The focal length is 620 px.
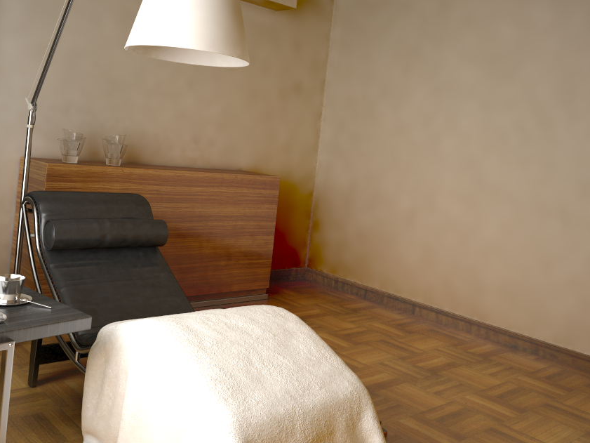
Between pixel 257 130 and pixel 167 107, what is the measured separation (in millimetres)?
817

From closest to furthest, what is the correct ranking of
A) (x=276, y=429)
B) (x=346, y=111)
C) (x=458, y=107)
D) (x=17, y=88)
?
(x=276, y=429) → (x=17, y=88) → (x=458, y=107) → (x=346, y=111)

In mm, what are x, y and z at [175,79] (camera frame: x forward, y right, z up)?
(4249, -836, 985)

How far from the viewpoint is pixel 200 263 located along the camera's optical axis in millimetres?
4116

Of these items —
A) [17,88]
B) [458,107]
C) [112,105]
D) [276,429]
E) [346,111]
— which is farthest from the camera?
[346,111]

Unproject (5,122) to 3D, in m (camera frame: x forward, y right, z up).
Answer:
(3.56, -1.68, 0.57)

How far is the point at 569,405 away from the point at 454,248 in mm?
1409

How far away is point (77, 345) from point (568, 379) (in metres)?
2.62

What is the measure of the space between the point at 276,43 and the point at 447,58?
1343 millimetres

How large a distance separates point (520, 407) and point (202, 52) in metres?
2.22

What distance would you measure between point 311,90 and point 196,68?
115 centimetres

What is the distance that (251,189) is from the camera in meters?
4.30

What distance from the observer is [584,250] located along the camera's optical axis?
3.68m

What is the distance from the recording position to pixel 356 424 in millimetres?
2032

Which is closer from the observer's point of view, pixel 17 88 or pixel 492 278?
pixel 17 88

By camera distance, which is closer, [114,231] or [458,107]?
[114,231]

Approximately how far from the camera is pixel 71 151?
3.52 metres

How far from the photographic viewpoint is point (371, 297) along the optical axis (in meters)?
4.87

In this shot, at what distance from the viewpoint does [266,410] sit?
72.2 inches

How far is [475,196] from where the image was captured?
13.8 feet

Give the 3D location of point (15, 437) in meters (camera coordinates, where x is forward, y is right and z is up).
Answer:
(2.29, -0.99, -0.76)

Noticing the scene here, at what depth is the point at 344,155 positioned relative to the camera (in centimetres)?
508

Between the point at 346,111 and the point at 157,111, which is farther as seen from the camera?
the point at 346,111
